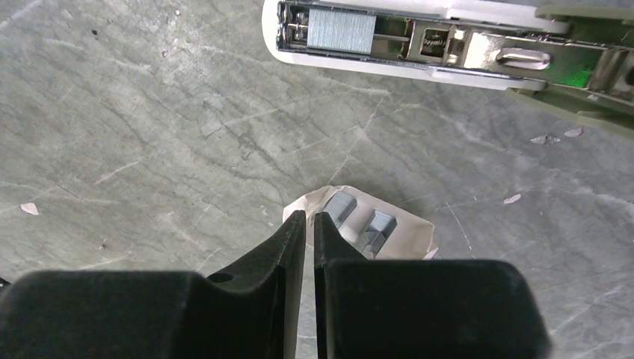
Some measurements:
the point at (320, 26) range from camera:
10.8 cm.
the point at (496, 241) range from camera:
17.3 cm.
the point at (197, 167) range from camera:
16.5 cm.
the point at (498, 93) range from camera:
13.7 cm.
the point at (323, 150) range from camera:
15.5 cm.
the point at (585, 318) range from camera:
19.4 cm.
